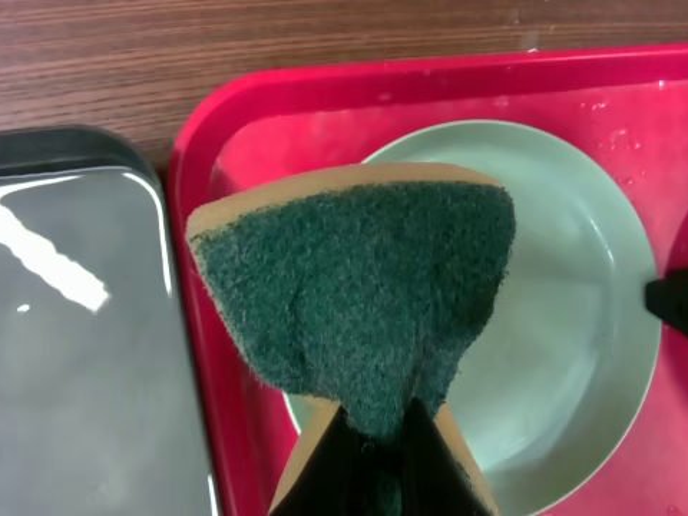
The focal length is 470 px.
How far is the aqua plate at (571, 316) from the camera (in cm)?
23.2
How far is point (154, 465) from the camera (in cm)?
19.8
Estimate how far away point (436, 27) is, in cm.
21.9
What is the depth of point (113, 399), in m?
0.193
